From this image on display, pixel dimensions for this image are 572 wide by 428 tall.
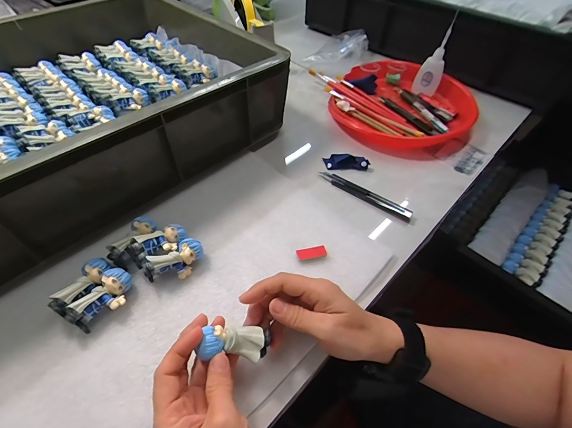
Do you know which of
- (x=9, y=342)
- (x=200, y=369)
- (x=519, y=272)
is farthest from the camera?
(x=519, y=272)

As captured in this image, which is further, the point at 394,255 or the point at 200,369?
the point at 394,255

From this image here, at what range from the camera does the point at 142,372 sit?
0.272 meters

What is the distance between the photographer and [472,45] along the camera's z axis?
23.19 inches

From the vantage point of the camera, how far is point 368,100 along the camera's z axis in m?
0.549

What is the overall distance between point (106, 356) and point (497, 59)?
0.786 m

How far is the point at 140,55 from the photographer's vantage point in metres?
0.566

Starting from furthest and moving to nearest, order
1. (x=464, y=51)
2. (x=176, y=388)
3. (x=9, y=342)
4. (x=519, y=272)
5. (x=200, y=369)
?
(x=464, y=51), (x=519, y=272), (x=9, y=342), (x=200, y=369), (x=176, y=388)

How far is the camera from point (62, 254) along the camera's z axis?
0.343 meters

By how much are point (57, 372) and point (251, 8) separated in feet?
2.093

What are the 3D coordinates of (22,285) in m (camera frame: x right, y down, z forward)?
(-0.282, 0.077, 0.319)

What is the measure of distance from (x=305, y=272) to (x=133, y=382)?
0.637ft

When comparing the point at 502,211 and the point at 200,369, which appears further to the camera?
the point at 502,211

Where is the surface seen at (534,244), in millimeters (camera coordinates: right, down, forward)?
(488, 61, 585)

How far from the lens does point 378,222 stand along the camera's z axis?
390 mm

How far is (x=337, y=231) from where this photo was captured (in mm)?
378

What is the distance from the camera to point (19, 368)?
272 millimetres

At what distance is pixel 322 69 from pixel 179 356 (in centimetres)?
60.6

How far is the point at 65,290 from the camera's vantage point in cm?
28.7

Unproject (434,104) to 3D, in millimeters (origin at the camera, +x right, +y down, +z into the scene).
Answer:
(271, -201, 546)

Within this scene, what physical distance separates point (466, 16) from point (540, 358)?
57.7cm

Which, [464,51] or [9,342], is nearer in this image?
[9,342]

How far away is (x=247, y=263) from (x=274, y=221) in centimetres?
6.8
